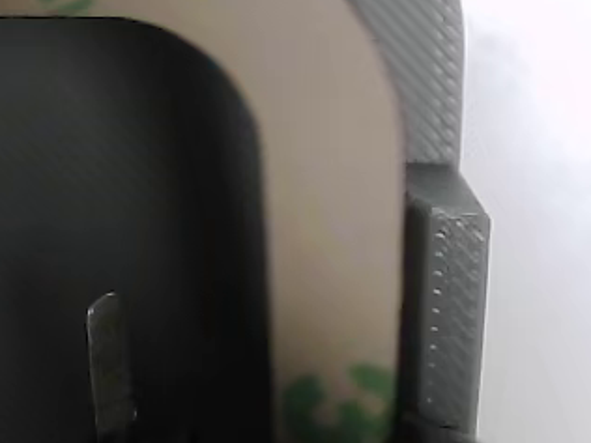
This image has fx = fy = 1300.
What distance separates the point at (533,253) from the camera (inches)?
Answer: about 7.9 inches
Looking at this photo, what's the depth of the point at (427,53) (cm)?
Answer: about 13.7 centimeters
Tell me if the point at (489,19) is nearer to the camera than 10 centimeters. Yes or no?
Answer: no
